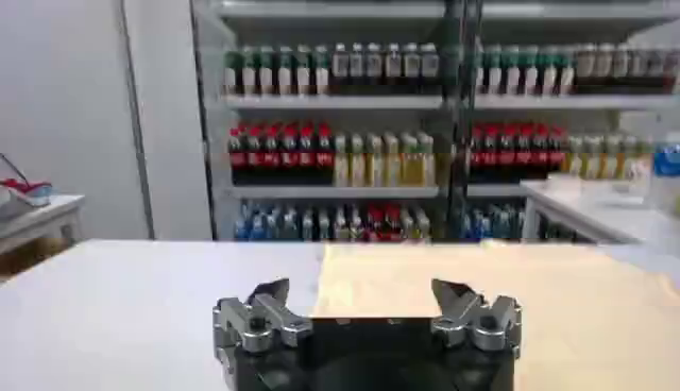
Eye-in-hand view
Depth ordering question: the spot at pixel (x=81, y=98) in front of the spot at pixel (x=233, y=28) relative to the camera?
nope
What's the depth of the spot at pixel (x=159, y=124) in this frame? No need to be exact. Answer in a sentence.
It's 2.0 m away.
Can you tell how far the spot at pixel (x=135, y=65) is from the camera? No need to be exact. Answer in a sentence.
That's 1.9 m.
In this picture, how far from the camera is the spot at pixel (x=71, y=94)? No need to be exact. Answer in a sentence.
It's 2.0 m away.
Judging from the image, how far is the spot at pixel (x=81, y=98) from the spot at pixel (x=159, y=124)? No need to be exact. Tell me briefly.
Straight line: 0.5 m.
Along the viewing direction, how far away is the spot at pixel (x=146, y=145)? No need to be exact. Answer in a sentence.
I'd say 2.0 m.
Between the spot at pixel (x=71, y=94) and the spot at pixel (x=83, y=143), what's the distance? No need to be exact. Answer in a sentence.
It comes to 0.3 m.
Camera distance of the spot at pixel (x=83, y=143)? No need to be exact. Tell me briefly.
2.0 m or so.
